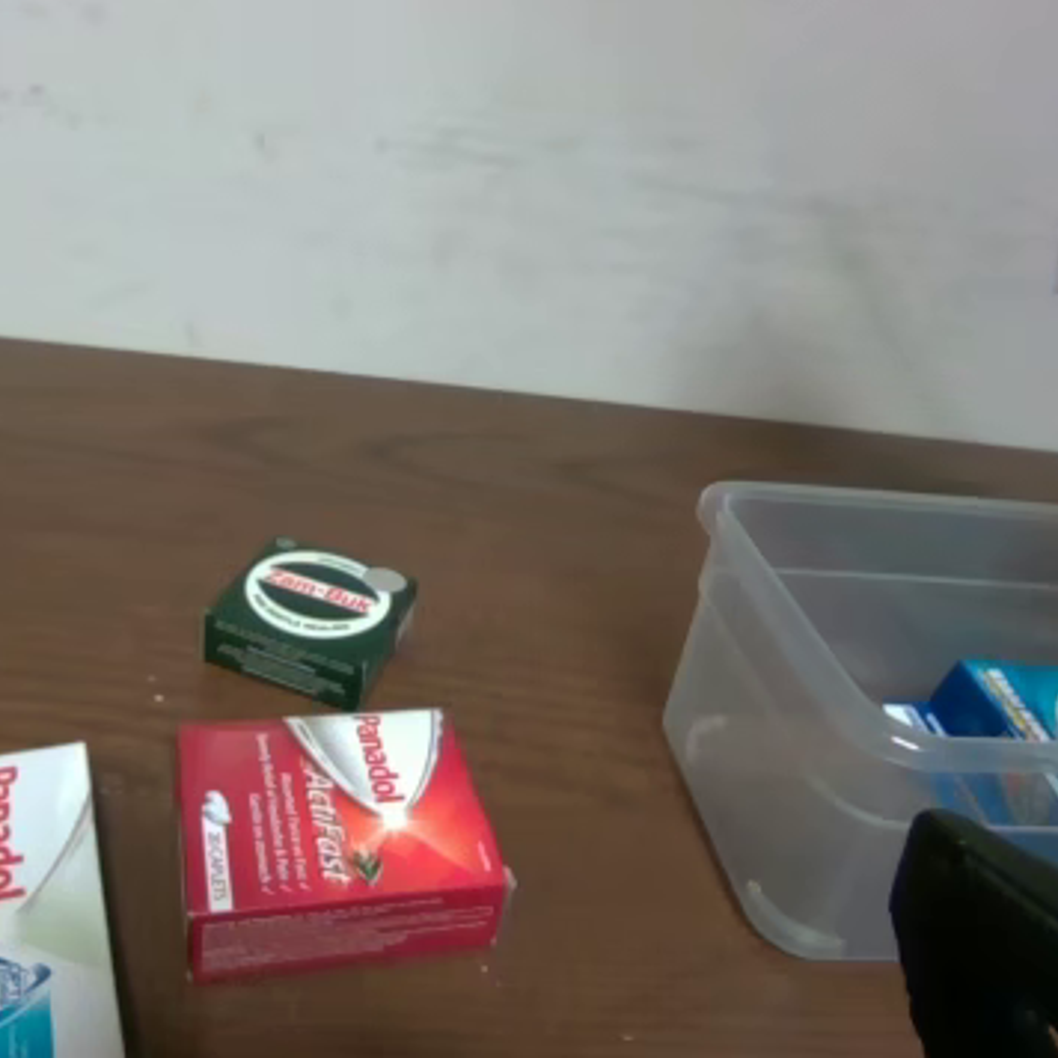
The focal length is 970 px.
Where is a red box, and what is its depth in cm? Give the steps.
Location: (343, 869)
Opposite edges: (184, 854), (489, 830)
Apparent span = sqrt((489 - 184)**2 + (854 - 830)**2) = 306 px
True span ~ 8.5 cm
Depth = focal length * true span / apparent span = 970 * 8.5 / 306 = 26.9 cm
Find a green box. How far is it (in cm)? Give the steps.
Location: (304, 622)
Opposite edges: (223, 588), (394, 649)
Apparent span = sqrt((394 - 223)**2 + (649 - 588)**2) = 182 px
True span ~ 6.9 cm
Depth = focal length * true span / apparent span = 970 * 6.9 / 182 = 36.8 cm
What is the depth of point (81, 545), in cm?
42.2
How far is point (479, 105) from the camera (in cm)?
53.7
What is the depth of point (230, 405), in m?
0.560
